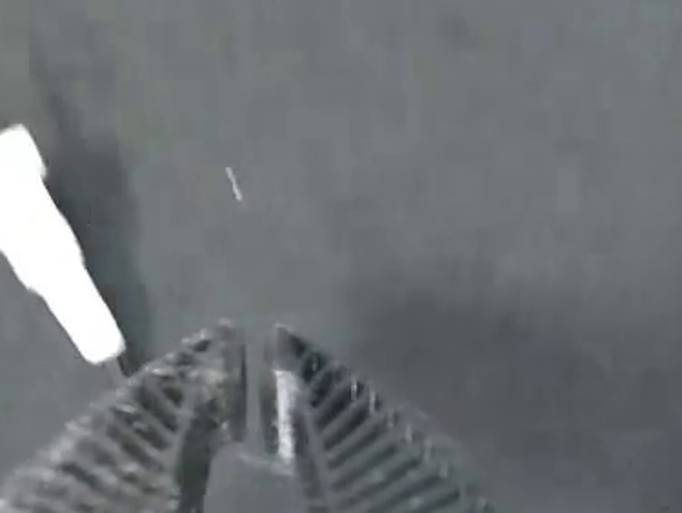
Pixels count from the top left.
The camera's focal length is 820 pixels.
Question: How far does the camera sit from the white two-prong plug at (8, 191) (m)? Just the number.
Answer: 0.148

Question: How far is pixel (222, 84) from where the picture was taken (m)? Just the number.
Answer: 0.152

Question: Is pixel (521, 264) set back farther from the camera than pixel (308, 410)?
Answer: Yes.

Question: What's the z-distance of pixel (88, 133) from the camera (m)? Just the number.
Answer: 0.152

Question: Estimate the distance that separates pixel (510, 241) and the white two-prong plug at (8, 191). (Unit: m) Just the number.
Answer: 0.093

